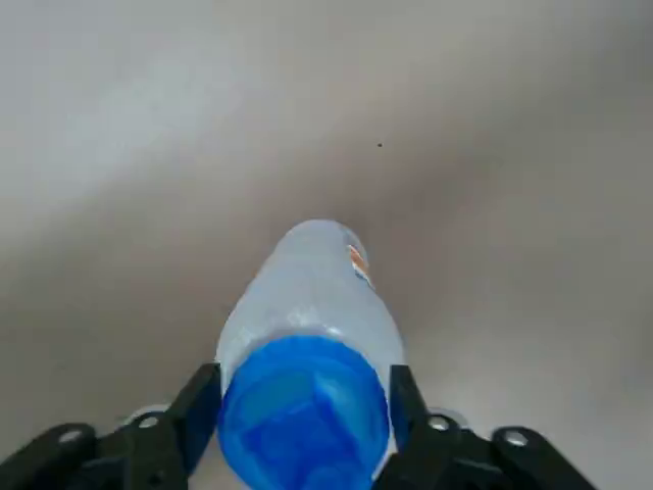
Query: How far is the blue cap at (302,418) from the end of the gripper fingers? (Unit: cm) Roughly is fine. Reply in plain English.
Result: The separation between the fingertips and the blue cap at (302,418) measures 4 centimetres.
